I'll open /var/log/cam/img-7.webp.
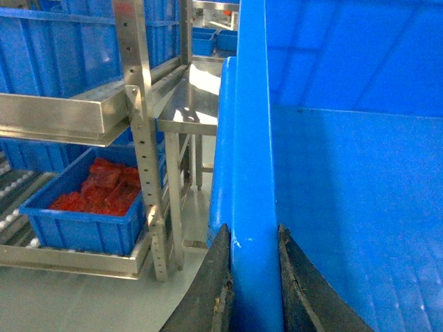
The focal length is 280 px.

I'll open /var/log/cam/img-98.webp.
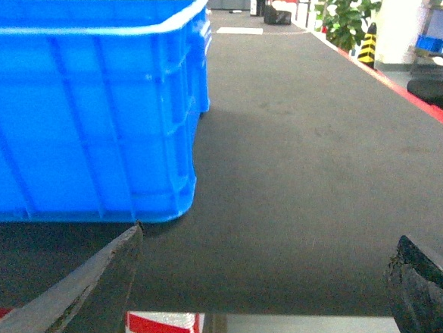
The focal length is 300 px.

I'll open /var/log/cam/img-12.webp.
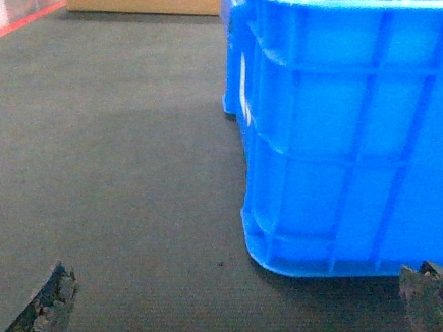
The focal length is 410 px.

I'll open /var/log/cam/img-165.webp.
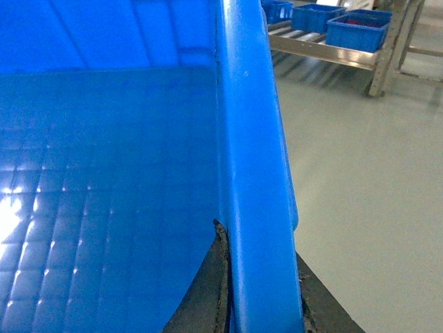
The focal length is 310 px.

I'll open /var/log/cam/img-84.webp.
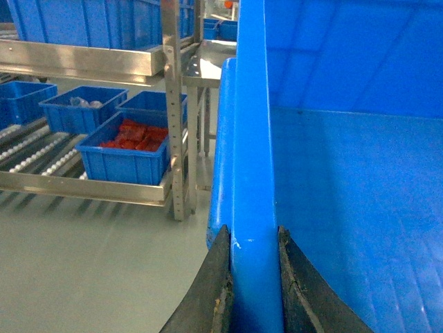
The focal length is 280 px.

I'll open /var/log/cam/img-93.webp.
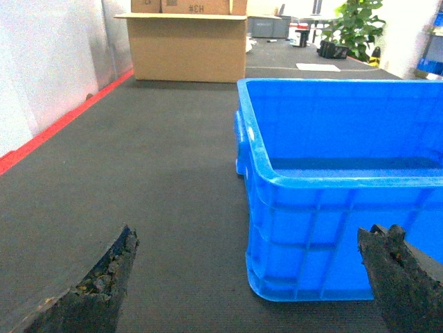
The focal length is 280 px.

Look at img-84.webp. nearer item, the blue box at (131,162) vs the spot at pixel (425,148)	The spot at pixel (425,148).
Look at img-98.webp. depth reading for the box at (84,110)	22.9 cm.
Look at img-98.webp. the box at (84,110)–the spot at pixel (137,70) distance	5.2 cm.
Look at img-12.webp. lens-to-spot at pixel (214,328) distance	24.5 cm.
